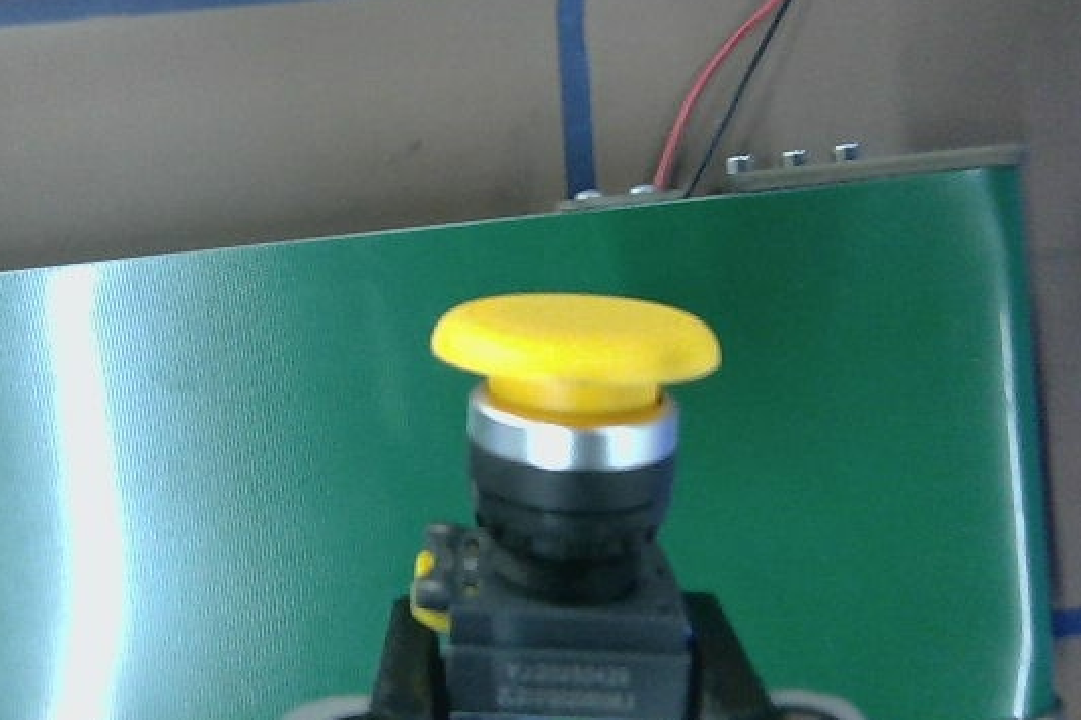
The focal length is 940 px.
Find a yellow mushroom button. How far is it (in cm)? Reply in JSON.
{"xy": [570, 357], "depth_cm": 13.6}
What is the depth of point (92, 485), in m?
0.26
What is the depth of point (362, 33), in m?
0.32
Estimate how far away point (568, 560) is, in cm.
13.8
